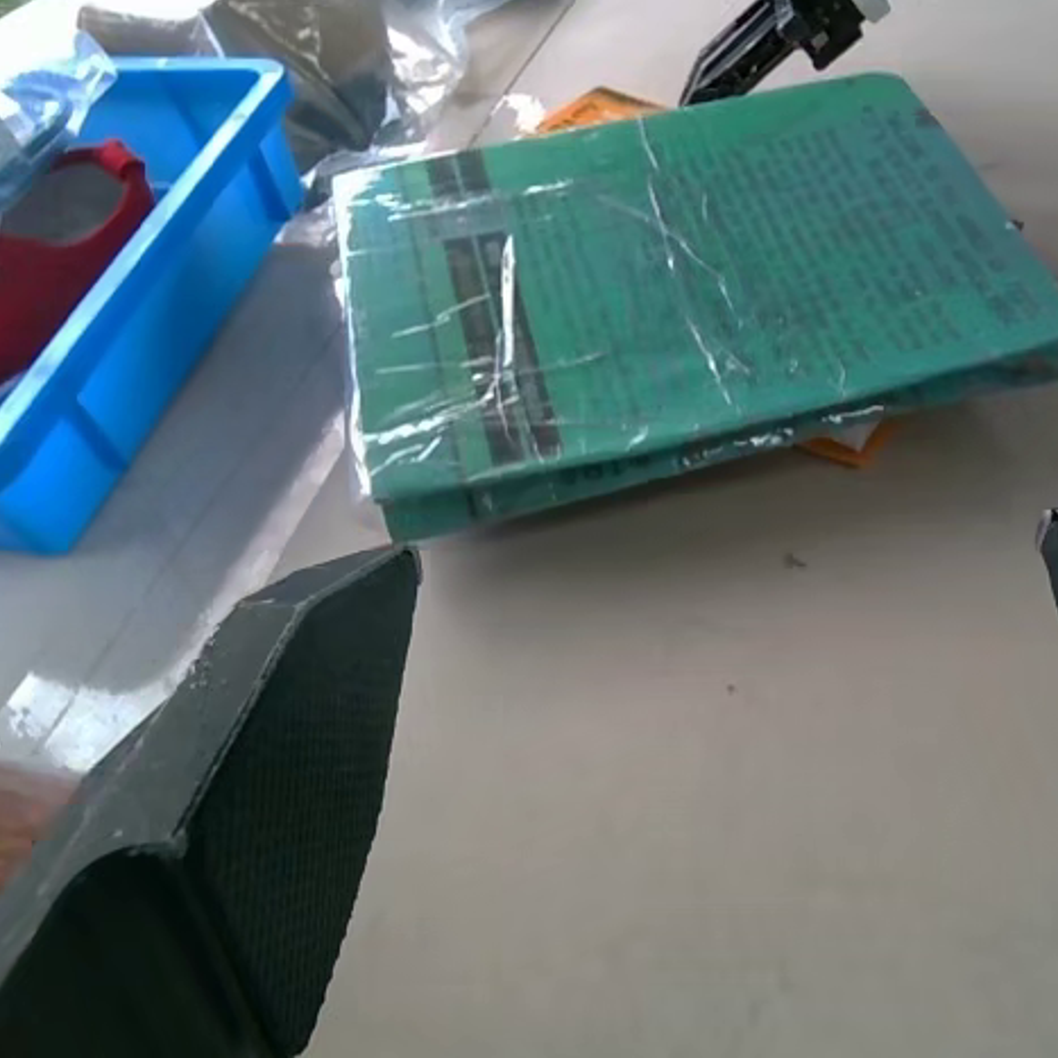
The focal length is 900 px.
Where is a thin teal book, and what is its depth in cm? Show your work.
Position in the image: (590, 311)
Edges: (352, 363), (1000, 208)
Size in pixels = sqrt((1000 - 352)**2 + (363 - 208)**2) = 666 px
Real size ~ 23.2 cm
Distance from the camera = focal length * real size / size in pixels = 900 * 23.2 / 666 = 31.4 cm
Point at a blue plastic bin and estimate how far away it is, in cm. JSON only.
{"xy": [26, 490], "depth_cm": 28.4}
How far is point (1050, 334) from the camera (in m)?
0.28
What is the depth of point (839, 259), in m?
0.31
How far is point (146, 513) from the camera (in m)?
0.31
